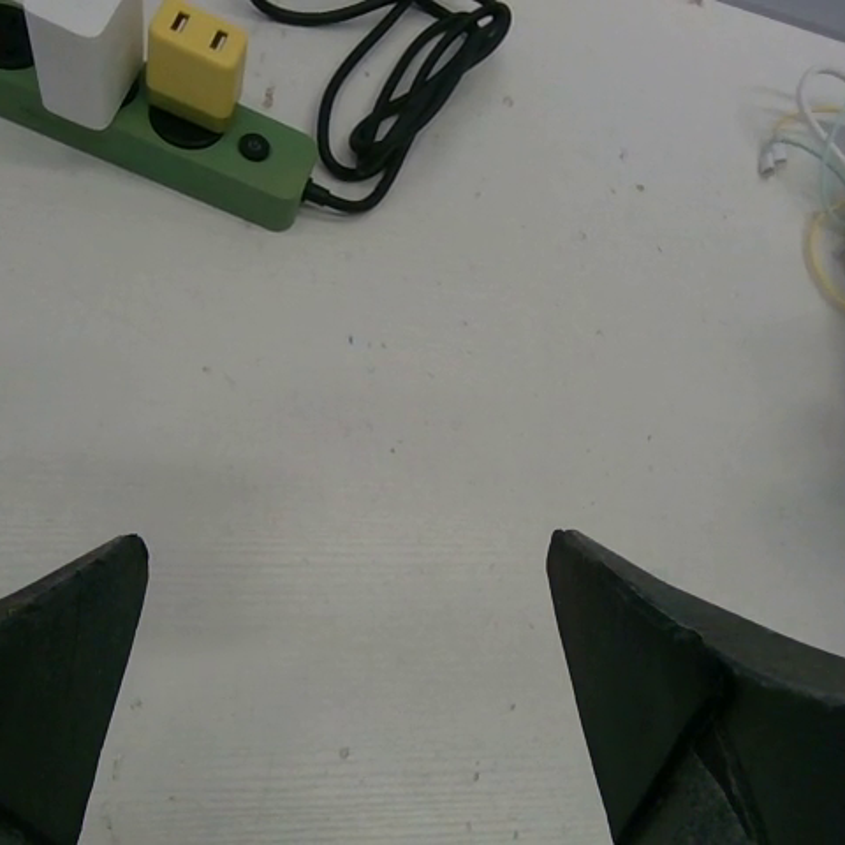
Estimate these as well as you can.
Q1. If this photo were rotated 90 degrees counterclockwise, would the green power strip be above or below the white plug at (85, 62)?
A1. above

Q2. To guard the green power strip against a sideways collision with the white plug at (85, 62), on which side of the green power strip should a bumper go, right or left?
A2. left

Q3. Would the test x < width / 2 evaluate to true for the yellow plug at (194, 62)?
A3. yes

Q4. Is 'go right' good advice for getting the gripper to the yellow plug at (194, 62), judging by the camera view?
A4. no

